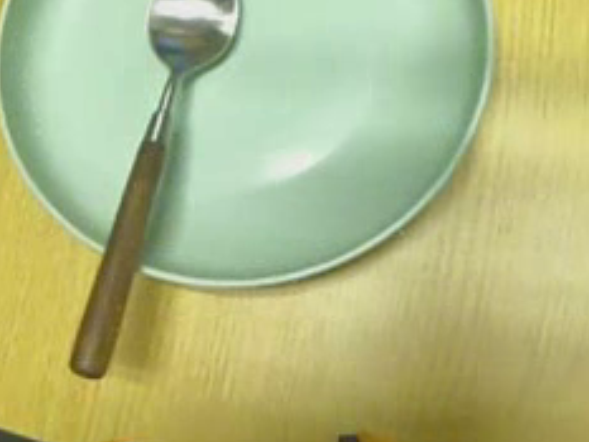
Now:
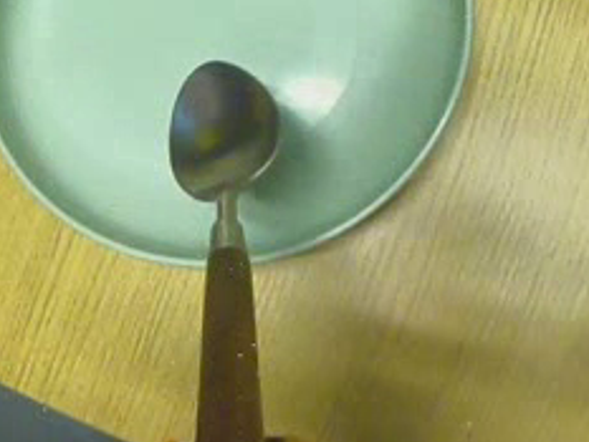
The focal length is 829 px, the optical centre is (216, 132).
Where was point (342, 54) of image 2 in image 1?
[368, 58]
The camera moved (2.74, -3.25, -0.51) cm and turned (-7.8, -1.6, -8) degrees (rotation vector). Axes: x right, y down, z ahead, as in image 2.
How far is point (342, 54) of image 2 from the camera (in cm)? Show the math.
In image 1: (368, 58)
Lens distortion: too large to triangulate
Depth by eye ≈ 33.1 cm
